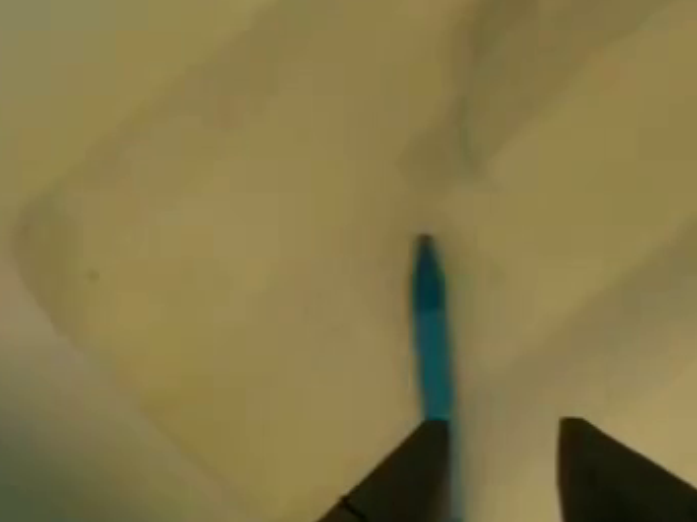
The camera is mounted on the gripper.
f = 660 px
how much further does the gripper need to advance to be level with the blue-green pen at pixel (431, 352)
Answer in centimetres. ~3.3 centimetres
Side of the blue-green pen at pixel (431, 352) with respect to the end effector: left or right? left
